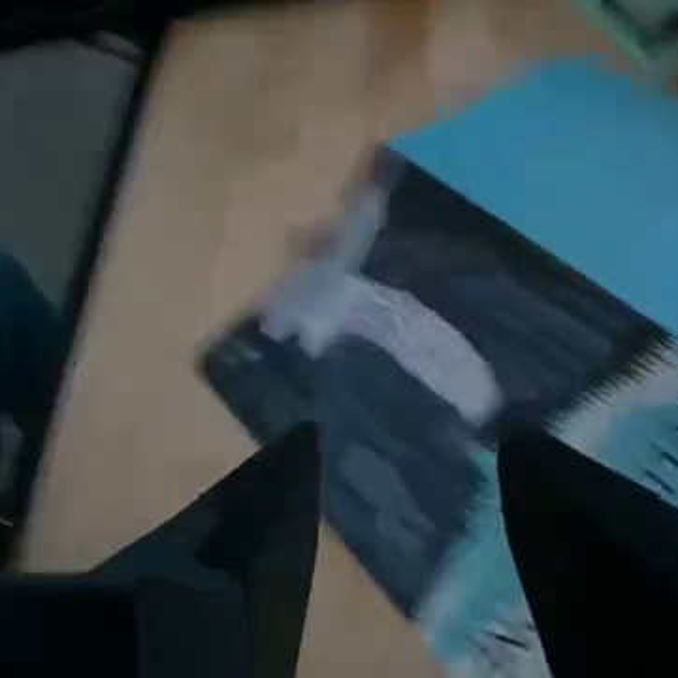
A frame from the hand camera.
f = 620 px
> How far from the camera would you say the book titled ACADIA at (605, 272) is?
Its depth is about 28.9 cm.
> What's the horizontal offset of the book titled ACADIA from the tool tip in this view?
Maybe 10.9 cm to the right.
